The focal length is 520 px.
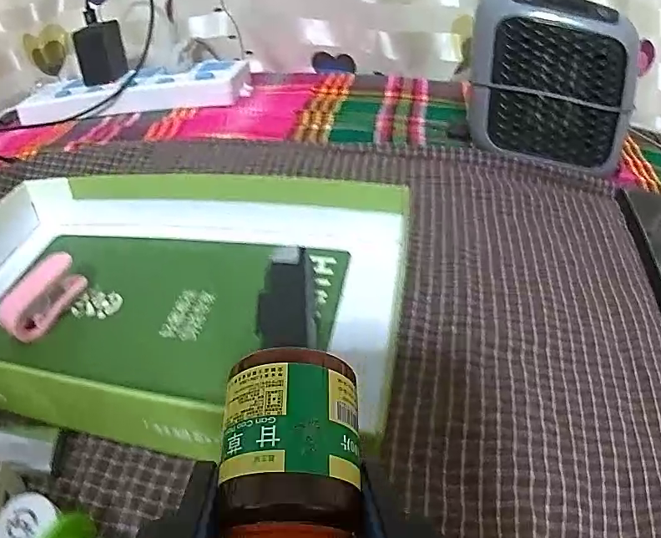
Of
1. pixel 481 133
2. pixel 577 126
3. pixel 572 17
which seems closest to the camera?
pixel 572 17

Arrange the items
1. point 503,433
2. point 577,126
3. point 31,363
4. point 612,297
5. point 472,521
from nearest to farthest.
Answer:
point 472,521
point 503,433
point 31,363
point 612,297
point 577,126

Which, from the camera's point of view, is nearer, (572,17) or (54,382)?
(54,382)

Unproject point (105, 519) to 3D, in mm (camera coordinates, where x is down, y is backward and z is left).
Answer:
(86, -151, 78)

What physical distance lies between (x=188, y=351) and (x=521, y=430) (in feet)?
0.464

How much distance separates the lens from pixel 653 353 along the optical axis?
0.212 m

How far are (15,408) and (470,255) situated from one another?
0.767ft

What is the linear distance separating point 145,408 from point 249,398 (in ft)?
0.217

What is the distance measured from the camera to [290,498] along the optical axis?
0.089 meters

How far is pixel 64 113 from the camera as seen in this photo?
1.539 ft

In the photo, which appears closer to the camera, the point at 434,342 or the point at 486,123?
the point at 434,342

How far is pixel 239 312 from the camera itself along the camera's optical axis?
0.231m

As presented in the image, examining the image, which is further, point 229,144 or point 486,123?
point 229,144

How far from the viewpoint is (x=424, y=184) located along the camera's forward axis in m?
0.329

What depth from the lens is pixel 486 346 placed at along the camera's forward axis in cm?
21.8

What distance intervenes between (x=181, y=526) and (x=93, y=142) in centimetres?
41.2

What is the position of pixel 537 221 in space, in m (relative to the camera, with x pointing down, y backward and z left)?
(-0.032, -0.299, -0.127)

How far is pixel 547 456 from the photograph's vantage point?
6.75 inches

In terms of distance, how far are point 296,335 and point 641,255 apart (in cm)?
22.6

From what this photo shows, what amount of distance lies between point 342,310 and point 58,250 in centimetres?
17.7

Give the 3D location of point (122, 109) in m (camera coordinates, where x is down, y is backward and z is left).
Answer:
(-0.165, -0.467, 0.202)

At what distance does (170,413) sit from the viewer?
152 mm

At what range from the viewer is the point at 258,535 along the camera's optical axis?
8.7 cm
